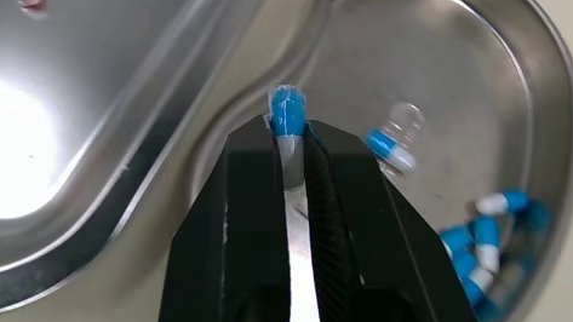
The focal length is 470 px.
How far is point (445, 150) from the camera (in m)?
0.196
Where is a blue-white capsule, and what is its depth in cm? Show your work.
Location: (380, 143)
Edge pixels: (367, 134), (413, 168)
Apparent span = √((413 − 367)² + (168 − 134)²) = 57 px
Real span ≈ 2.3 cm
Depth = focal length × real span / apparent span = 470 × 2.3 / 57 = 19.0 cm
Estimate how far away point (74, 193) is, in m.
0.164
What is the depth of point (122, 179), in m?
0.144
